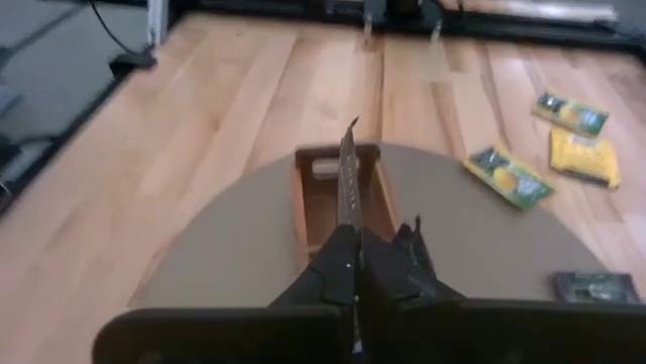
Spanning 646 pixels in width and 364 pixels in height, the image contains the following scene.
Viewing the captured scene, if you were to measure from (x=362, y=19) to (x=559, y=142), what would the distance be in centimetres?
33.4

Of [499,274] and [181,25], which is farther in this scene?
[181,25]

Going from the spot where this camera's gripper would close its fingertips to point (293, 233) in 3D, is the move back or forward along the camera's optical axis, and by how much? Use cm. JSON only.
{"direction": "forward", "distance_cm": 17.5}

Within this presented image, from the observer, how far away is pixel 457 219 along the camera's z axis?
0.980 ft

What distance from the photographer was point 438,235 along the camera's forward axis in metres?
0.288

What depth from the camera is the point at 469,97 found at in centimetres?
42.3

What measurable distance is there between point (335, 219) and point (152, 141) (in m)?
0.222

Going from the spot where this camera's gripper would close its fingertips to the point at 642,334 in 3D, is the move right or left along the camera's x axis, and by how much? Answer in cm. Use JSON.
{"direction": "right", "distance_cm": 2.5}

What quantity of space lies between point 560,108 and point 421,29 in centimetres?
23.2

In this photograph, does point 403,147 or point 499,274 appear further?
point 403,147

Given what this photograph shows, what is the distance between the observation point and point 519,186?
321mm

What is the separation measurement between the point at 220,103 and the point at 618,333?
412 mm

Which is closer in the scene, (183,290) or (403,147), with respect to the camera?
(183,290)

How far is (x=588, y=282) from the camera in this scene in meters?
0.259

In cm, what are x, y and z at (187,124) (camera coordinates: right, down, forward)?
(-15.2, -6.7, 37.3)

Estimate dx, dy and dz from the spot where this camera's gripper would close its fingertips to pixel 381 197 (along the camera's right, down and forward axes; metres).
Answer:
(0.037, -0.008, 0.149)

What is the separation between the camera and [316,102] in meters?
0.406

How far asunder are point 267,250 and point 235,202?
5.9 centimetres

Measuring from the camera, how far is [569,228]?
0.979ft

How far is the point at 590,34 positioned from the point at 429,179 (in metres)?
0.438

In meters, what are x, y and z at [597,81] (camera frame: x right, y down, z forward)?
(0.391, -0.145, 0.457)

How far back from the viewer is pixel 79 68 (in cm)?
44.4

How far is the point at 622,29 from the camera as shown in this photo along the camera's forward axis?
51.9 centimetres

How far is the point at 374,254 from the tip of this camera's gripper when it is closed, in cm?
2.8

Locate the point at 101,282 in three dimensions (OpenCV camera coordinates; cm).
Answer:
(-17.0, 7.7, 25.3)

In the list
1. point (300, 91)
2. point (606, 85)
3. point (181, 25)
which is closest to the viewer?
point (300, 91)

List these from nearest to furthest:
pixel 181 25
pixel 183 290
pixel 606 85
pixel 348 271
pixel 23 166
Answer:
pixel 348 271, pixel 183 290, pixel 23 166, pixel 606 85, pixel 181 25
